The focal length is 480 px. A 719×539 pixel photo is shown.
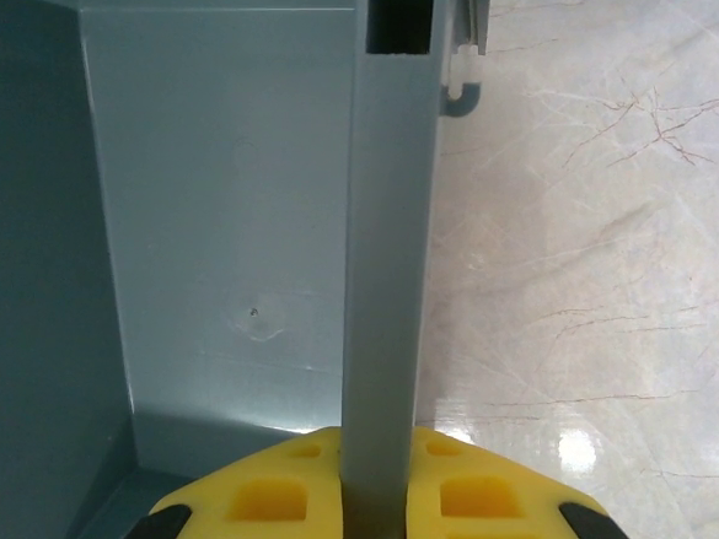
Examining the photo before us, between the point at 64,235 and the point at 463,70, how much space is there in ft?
0.52

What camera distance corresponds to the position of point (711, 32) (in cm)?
13.6

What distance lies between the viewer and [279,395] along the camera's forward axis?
0.22 m

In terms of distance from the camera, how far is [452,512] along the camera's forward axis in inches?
2.61

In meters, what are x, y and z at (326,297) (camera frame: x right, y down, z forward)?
(-0.013, 0.012, 0.197)

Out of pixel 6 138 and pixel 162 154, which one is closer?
pixel 6 138

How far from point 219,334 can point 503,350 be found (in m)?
0.12

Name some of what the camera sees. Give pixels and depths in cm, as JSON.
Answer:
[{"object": "marble-patterned table", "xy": [591, 281], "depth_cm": 16.5}]

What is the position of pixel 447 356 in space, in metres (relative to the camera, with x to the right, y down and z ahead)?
(0.034, 0.034, 0.185)

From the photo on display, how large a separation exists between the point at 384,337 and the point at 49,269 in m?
0.17

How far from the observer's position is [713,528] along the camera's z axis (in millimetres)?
183

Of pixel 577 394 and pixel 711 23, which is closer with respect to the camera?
pixel 711 23

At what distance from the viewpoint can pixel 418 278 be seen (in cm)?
6.3

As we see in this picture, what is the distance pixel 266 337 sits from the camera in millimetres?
209

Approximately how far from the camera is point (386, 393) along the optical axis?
67 millimetres

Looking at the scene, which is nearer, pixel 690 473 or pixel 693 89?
pixel 693 89

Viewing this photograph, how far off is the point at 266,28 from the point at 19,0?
7.8 centimetres

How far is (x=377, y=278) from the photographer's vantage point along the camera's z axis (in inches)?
2.49
